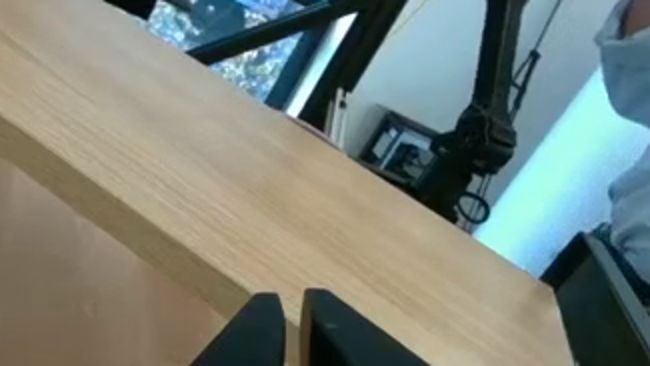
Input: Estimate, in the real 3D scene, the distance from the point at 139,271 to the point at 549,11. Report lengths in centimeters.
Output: 311.4 cm.
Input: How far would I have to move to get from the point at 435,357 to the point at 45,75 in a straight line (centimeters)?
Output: 16.7 cm.
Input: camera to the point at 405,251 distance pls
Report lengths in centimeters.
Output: 28.2 cm.
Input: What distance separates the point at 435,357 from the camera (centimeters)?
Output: 20.7 cm.
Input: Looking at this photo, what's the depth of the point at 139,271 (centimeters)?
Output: 42.9 cm.
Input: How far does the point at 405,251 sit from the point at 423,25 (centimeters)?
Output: 337.4 cm.
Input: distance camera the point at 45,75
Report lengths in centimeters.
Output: 22.8 cm.
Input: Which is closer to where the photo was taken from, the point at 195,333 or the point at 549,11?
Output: The point at 195,333.
